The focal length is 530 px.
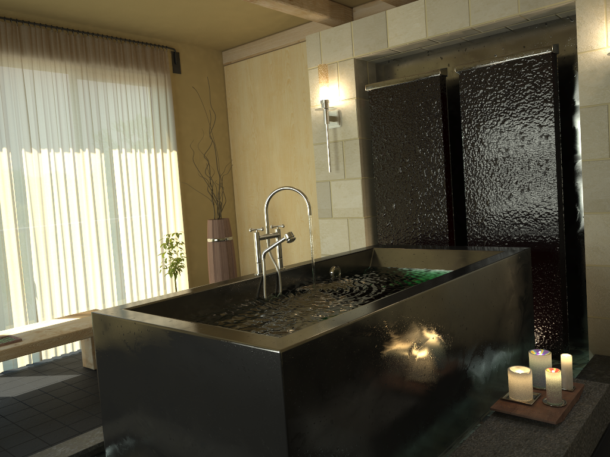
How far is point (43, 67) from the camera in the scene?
4062 millimetres

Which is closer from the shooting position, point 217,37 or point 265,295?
point 265,295

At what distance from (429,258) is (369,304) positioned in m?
1.46

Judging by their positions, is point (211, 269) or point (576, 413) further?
point (211, 269)

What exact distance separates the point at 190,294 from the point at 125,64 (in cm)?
295

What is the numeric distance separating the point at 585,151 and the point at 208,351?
8.28ft

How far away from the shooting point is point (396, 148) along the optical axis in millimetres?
3904

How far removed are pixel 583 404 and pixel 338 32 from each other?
10.1 feet

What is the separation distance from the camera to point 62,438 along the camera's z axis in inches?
107

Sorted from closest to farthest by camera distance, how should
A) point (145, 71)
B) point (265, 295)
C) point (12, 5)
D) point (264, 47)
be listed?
point (265, 295), point (12, 5), point (145, 71), point (264, 47)

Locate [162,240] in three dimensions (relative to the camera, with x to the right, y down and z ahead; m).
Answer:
(-1.31, 0.19, 4.85)

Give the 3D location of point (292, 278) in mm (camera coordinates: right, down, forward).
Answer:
(-68, 324, 2961)

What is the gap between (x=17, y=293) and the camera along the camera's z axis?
3904mm

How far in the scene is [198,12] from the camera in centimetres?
425

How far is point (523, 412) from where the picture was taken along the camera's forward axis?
6.94 feet

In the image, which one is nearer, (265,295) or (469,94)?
(265,295)

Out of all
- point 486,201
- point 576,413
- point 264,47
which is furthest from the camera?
point 264,47

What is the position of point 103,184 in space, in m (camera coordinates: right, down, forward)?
(-1.69, -0.30, 4.43)

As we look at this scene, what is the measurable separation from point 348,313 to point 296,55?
3.53 meters

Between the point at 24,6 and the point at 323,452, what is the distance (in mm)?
3830

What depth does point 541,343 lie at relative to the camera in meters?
3.36

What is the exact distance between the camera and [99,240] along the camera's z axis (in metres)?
4.38

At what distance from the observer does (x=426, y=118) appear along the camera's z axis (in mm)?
3727
